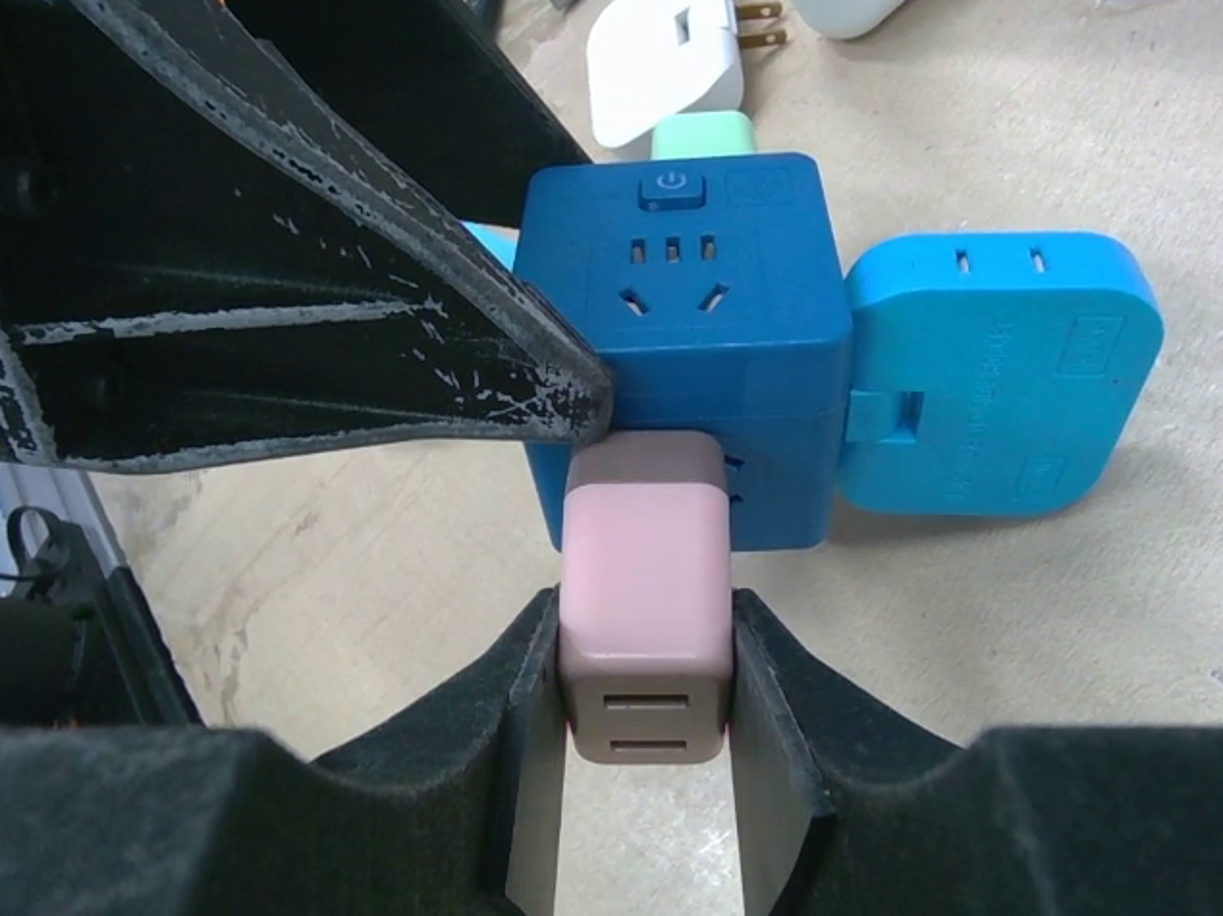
If this photo were flipped upside down, would the blue cube socket at (676,255) appear below the pink plug at (647,627)? yes
Moving your eyes downward from the top of the picture, which do you hit first: the pink plug at (647,627) or the blue cube socket at (676,255)? the blue cube socket
